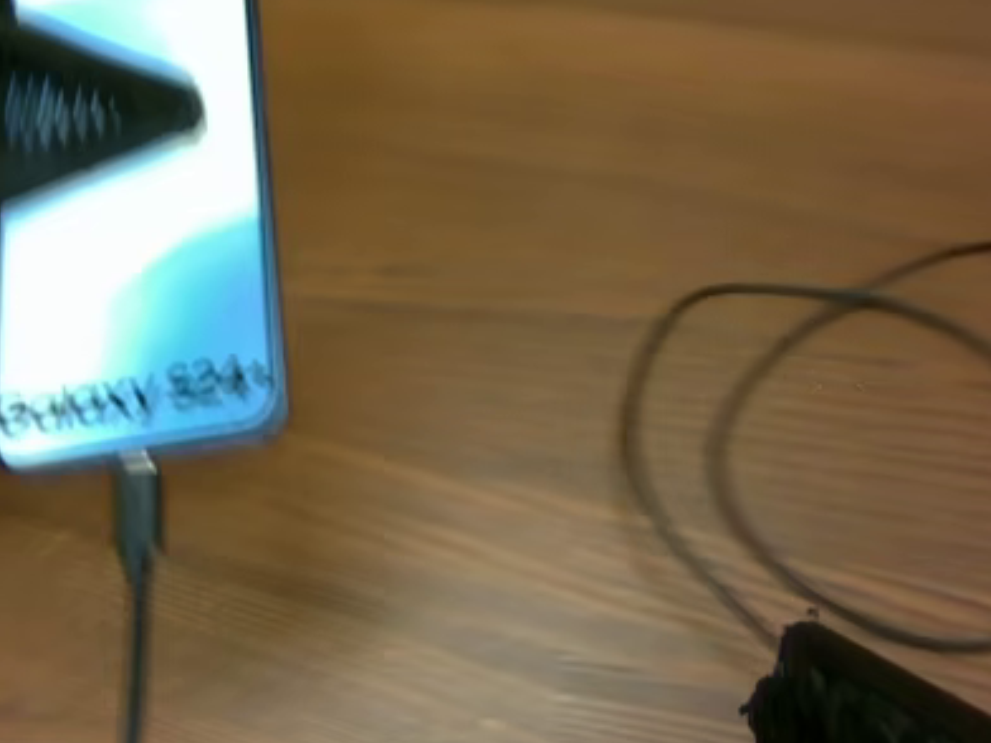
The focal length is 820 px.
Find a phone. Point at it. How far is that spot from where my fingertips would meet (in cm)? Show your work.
Where the fingertips would meet: pixel (375, 661), depth ≈ 9.5 cm
Phone: pixel (140, 327), depth ≈ 20.6 cm
Ahead = object depth - fingertip depth = 20.6 - 9.5 = 11.1 cm
Right of the fingertips ≈ -5.9 cm
Down from the fingertips ≈ -4.3 cm
Total distance = sqrt(ahead^2 + right^2 + down^2) = sqrt(11.1^2 + (-5.9)^2 + (-4.3)^2) = 13.3 cm
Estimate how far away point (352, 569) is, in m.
0.401
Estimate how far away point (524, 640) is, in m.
0.379
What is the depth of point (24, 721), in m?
0.378
